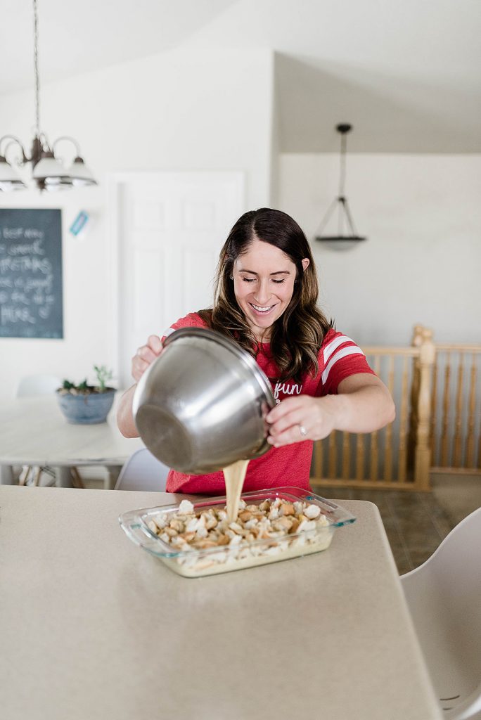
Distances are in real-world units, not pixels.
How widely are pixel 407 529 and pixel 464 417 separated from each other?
214 cm

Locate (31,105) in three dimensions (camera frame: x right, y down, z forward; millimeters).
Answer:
(-1300, -1584, 3938)

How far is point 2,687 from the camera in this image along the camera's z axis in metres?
0.70

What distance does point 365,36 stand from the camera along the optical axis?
3570mm

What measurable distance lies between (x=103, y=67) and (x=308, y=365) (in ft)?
10.2

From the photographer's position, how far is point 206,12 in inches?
134

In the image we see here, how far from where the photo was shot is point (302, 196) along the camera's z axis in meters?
5.31

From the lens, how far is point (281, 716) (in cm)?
65

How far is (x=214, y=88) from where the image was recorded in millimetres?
3713

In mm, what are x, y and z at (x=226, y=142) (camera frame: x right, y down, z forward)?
(-80, -1278, 3719)

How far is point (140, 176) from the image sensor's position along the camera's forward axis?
3.83 m

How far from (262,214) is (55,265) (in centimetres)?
295

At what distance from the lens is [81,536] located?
1.10 m

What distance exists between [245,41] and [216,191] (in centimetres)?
85

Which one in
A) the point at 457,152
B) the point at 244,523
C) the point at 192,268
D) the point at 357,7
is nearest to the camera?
the point at 244,523

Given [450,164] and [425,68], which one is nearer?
[425,68]

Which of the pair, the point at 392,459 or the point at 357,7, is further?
the point at 392,459

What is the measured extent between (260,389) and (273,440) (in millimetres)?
82

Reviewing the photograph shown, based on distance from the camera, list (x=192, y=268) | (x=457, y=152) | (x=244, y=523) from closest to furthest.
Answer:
1. (x=244, y=523)
2. (x=192, y=268)
3. (x=457, y=152)

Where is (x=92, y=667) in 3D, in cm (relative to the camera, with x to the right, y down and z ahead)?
(-17, 35, 73)

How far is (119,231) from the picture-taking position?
3967mm

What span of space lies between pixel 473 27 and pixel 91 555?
3576mm

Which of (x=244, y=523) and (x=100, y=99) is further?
(x=100, y=99)
